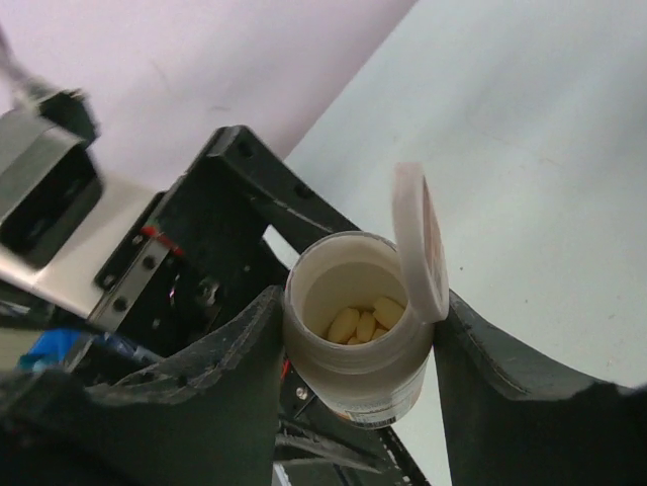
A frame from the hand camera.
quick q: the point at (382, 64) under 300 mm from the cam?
no

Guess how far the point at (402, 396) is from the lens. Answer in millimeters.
136 mm.

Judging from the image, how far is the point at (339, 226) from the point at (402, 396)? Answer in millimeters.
About 92 mm, straight-line.

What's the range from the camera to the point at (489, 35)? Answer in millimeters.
Looks like 550 mm.

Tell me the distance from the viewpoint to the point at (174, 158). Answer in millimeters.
701 mm or so.

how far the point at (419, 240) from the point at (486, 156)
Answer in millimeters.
Approximately 432 mm.

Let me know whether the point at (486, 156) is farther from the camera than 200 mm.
yes

